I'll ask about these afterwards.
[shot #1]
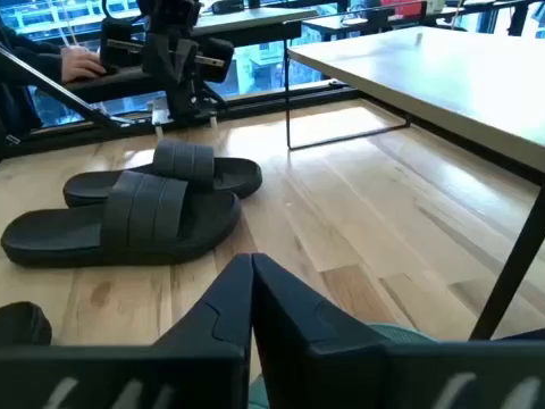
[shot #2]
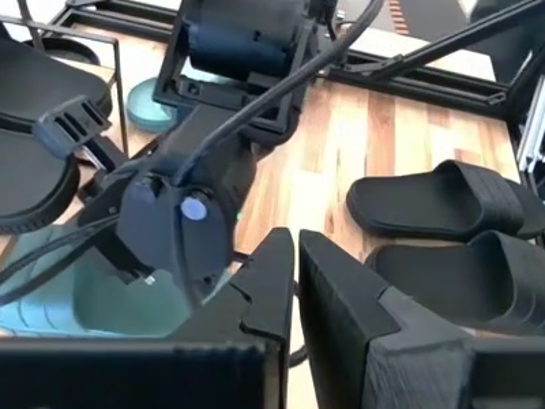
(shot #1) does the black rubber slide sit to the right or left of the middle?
left
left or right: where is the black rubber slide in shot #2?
right
